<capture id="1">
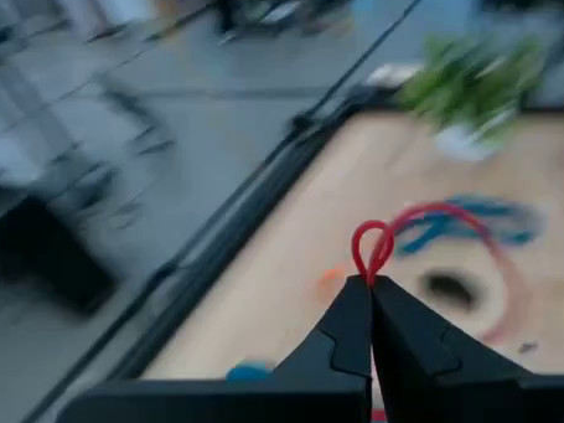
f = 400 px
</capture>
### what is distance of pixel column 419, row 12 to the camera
139.4 inches

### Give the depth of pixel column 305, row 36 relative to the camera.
155.2 inches

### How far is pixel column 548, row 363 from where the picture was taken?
10.8 inches

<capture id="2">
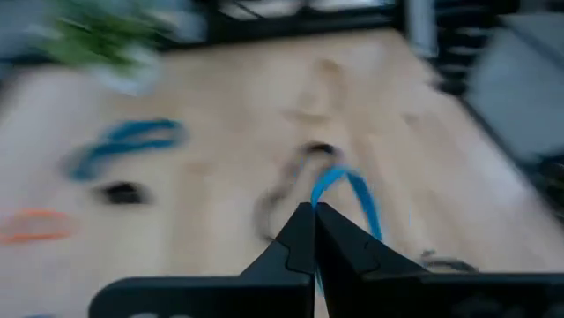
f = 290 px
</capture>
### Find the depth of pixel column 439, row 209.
12.2 inches

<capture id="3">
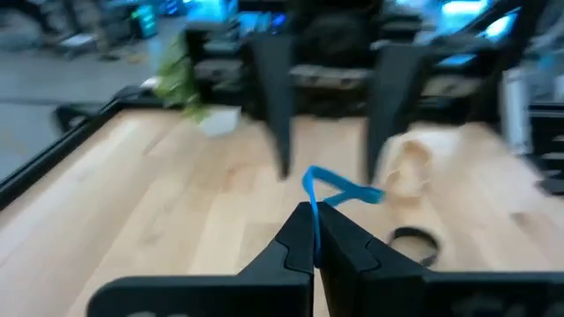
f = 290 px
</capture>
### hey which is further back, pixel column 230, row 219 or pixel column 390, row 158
pixel column 390, row 158

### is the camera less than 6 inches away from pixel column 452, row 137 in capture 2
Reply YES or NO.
NO

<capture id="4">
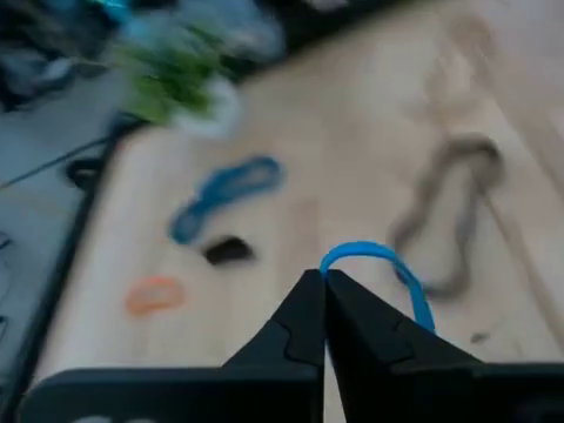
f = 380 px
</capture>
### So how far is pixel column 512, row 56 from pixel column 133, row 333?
18.4 inches

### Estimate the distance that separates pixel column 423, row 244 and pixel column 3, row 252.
115.9 inches

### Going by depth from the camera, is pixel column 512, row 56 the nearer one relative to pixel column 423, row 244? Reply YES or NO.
NO

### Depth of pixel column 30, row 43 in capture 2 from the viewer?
20.6 inches

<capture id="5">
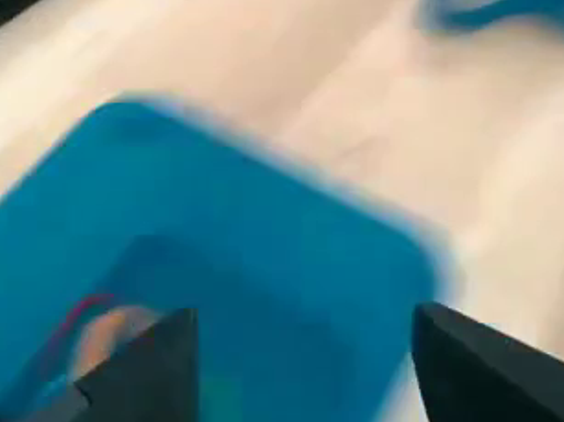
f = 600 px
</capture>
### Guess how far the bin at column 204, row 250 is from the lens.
9.4 inches

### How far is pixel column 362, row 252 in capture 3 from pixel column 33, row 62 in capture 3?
184.8 inches

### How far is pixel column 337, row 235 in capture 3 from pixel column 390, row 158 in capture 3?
15.7 inches

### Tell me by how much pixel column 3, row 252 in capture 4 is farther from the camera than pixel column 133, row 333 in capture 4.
83.1 inches

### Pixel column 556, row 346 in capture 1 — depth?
11.1 inches

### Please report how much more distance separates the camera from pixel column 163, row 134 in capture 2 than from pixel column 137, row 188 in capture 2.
2.8 inches

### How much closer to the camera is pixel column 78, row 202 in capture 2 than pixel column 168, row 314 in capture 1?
3.9 inches

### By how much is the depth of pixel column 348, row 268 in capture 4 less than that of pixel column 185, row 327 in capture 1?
4.2 inches

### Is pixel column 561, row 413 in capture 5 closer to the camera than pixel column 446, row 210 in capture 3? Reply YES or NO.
YES

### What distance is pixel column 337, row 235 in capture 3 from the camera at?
3.0 inches

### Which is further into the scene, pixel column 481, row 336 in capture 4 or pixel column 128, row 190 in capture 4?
pixel column 128, row 190 in capture 4

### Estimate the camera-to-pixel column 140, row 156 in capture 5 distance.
8.3 inches

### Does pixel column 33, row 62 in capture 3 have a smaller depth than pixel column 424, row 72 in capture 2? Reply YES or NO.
NO

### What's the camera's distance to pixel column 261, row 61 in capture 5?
11.9 inches

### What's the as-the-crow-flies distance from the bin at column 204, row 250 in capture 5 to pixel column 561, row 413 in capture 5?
7.2 inches

